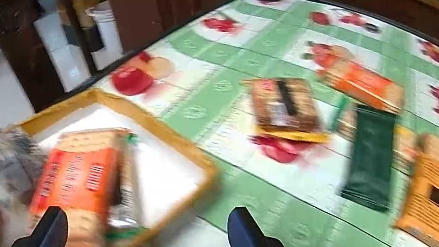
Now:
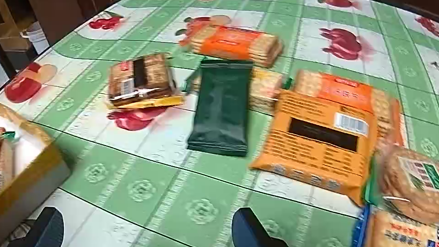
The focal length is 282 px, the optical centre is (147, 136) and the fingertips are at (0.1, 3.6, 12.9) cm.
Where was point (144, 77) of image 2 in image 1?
[291, 105]
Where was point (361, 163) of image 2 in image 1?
out of view
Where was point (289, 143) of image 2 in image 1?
[427, 209]
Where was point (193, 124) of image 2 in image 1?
[349, 172]
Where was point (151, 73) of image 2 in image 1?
[300, 102]
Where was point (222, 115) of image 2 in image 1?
[375, 168]
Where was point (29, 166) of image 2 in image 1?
[190, 193]
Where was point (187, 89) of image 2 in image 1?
[333, 128]
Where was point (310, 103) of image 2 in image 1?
out of view
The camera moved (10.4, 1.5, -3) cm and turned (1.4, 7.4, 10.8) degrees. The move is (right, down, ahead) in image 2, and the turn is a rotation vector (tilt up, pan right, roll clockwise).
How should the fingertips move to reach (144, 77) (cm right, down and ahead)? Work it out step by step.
Match in image 1: (291, 105)
Lens distortion: too large to triangulate
Depth ≈ 29.2 cm
Right of the camera = (x − centre x) × depth ÷ focal length = (144 − 147) × 29.2 ÷ 282 = -0.3 cm
Down from the camera = (y − centre y) × depth ÷ focal length = (77 − 136) × 29.2 ÷ 282 = -6.1 cm
Offset = (right, down, depth) − fingertips = (-0.3, -6.1, 29.2) − (0.1, 3.6, 12.9) = (-0.4, -9.7, 16.3) cm
Between the fingers? no
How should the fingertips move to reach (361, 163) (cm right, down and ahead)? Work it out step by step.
Match in image 1: out of view, so can't triangulate
Depth ≈ 15.7 cm
Right of the camera ≈ 15.2 cm
Down from the camera ≈ 2.0 cm
Offset = (right, down, depth) − fingertips = (15.2, 2.0, 15.7) − (0.1, 3.6, 12.9) = (15.1, -1.6, 2.8) cm
Between the fingers? no
